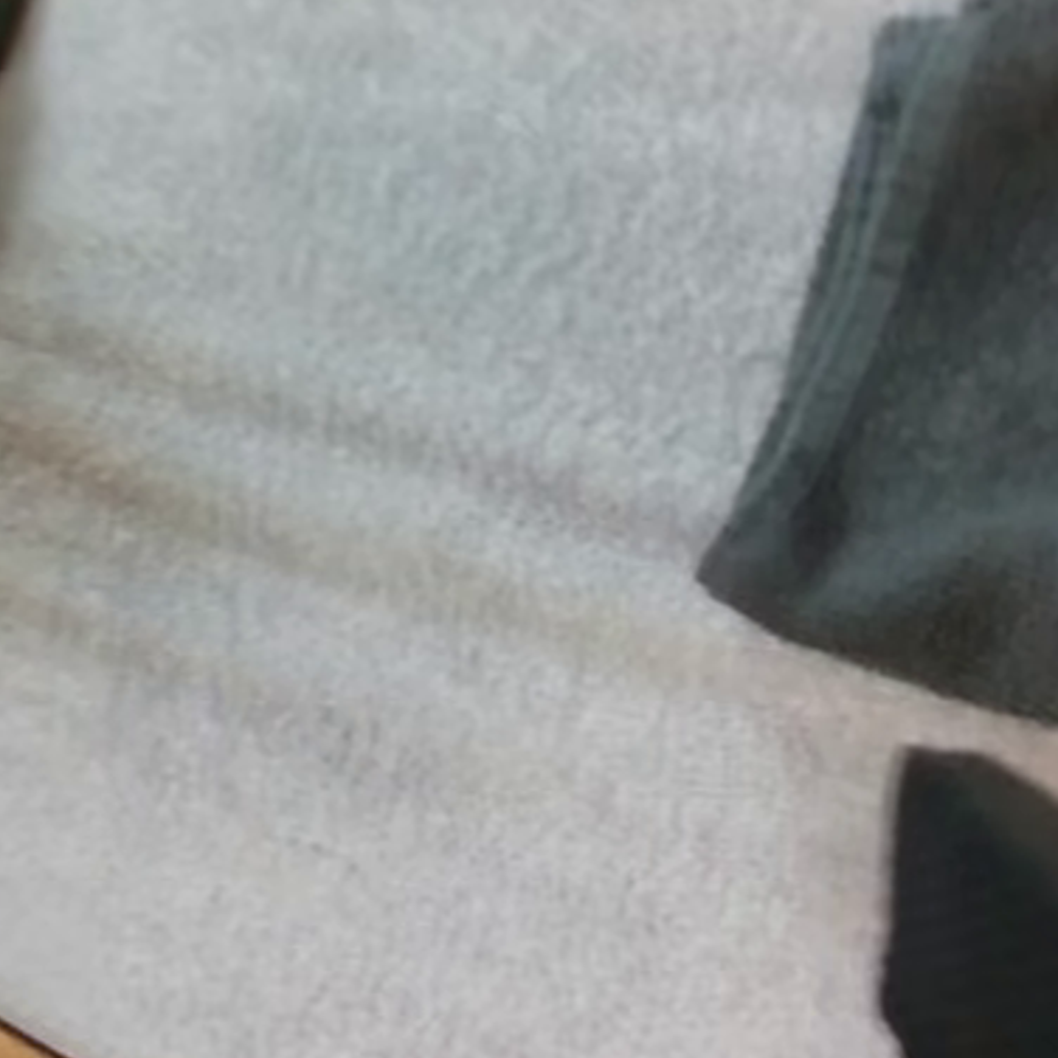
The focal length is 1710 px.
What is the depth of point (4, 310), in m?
0.509
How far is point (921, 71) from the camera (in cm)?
35.3
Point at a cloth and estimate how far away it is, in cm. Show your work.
Pixel: (949, 524)
Opposite edges: (935, 21), (935, 687)
Apparent size = 687 − 21 = 666 px
Real size ≈ 13.6 cm
Depth = focal length × real size ÷ apparent size = 1710 × 13.6 ÷ 666 = 34.9 cm
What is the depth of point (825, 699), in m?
0.344
